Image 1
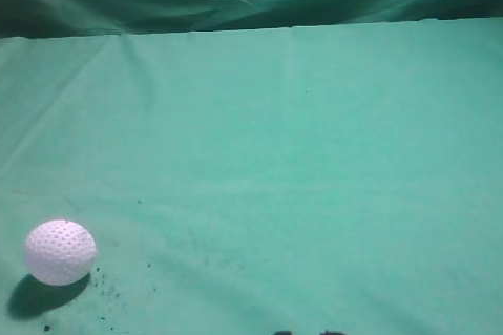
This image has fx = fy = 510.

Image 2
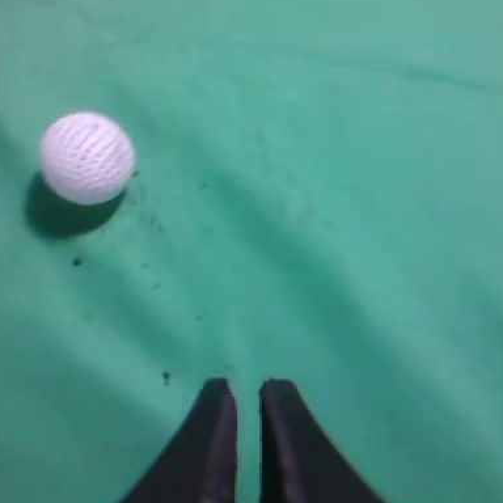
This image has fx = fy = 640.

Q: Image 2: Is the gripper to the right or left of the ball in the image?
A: Right.
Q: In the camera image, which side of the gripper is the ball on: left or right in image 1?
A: Left.
